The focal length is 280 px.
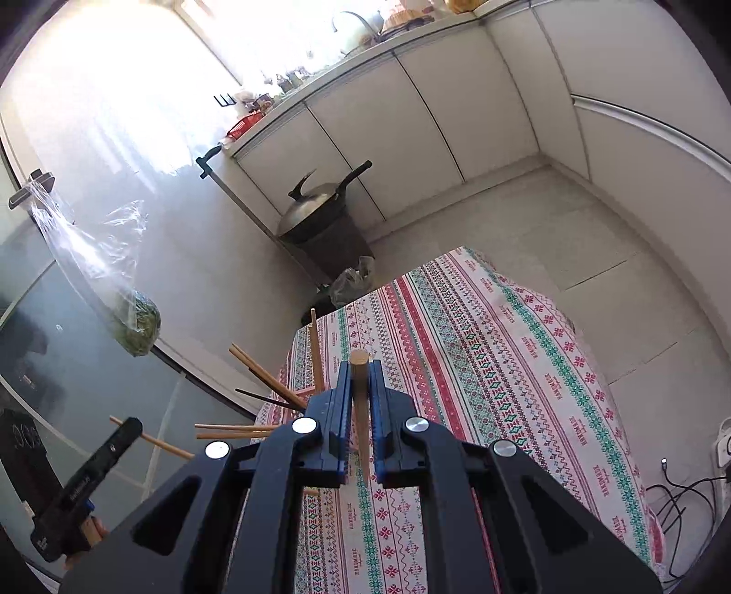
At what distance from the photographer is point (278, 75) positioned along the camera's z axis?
1211 mm

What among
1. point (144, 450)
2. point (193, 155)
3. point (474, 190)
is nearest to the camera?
point (144, 450)

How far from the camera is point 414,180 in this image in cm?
110.9

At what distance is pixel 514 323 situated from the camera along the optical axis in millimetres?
377

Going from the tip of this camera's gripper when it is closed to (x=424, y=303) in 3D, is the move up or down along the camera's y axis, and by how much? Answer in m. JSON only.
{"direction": "up", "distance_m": 0.034}

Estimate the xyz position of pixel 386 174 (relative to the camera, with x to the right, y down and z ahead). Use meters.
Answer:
(0.106, -0.536, 1.099)

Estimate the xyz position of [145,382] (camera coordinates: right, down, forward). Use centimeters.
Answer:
(-40.7, 15.2, 40.3)

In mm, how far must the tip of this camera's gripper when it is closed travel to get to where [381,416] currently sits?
51

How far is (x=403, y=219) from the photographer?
1.248 metres

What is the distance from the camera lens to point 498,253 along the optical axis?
0.853 meters

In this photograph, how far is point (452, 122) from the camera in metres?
0.916

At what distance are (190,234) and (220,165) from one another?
16.90 inches

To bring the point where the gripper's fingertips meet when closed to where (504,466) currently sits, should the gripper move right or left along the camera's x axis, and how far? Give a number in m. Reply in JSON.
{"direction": "right", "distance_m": 0.034}

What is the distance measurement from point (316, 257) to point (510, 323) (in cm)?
83.7

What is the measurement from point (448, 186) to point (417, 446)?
1.240 metres

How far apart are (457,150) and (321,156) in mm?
563

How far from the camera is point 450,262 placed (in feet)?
1.789

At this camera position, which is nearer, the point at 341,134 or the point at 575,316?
the point at 575,316

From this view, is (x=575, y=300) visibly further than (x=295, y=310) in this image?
No

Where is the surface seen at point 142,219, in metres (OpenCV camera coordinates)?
(-0.353, -0.134, 0.340)

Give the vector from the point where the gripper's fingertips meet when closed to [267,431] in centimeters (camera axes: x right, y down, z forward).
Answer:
(-12.4, 13.3, 19.9)

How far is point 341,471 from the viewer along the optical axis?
0.202ft

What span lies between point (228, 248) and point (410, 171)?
2.560ft

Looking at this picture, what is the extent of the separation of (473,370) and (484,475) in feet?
1.119

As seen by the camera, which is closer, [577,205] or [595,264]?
[595,264]

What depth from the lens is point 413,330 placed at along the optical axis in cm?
47.8

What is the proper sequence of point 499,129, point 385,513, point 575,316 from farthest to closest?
point 499,129, point 575,316, point 385,513
